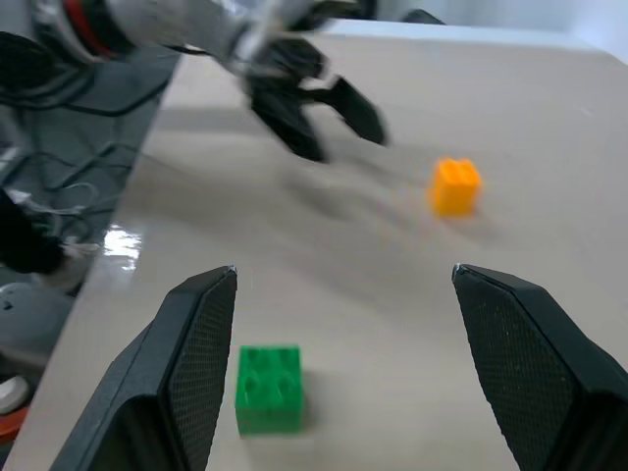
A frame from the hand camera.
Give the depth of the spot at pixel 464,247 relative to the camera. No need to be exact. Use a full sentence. Relative to the camera, the spot at pixel 464,247 sits at a depth of 31 cm.
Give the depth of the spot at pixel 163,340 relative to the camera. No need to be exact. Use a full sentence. Relative to the camera, the spot at pixel 163,340 sits at a depth of 7 cm.
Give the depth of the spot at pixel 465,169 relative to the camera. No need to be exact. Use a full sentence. Relative to the camera, the spot at pixel 465,169 sits at a depth of 32 cm.
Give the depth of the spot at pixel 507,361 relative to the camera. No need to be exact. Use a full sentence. Relative to the camera, the spot at pixel 507,361 sits at a depth of 8 cm.
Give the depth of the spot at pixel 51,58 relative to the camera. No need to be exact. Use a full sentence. Relative to the camera, the spot at pixel 51,58 sits at a depth of 32 cm.
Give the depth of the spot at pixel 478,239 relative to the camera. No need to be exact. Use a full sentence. Relative to the camera, the spot at pixel 478,239 sits at a depth of 31 cm.
